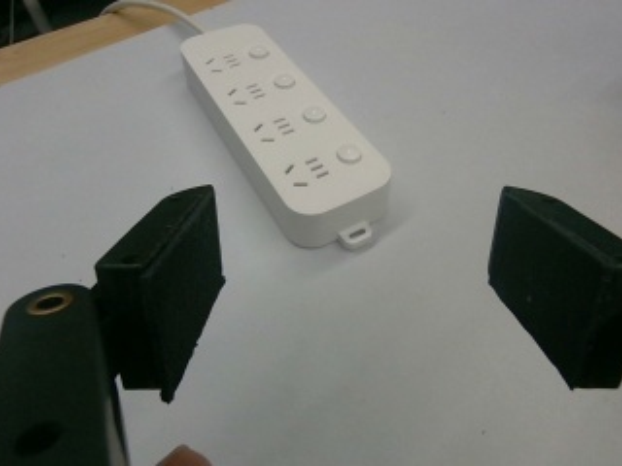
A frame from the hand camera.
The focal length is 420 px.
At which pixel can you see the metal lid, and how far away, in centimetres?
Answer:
not in view
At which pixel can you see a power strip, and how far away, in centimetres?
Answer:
(284, 125), 26.9 cm
